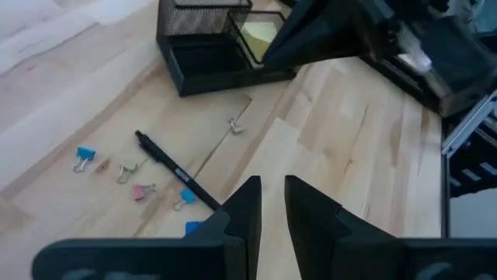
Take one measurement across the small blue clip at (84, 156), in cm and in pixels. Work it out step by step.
Real size: about 2.4 cm
Opposite edges: (81, 171), (86, 148)
Apparent size = sqrt((86 - 81)^2 + (171 - 148)^2) = 24 px
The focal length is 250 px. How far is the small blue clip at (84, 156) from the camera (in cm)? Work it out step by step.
Depth = focal length * real size / apparent size = 250 * 2.4 / 24 = 25.0 cm
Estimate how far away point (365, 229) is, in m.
0.061
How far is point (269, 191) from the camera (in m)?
0.317
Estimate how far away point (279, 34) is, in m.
0.180
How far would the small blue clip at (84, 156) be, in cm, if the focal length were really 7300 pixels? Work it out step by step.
Depth = focal length * real size / apparent size = 7300 * 2.4 / 24 = 730.0 cm
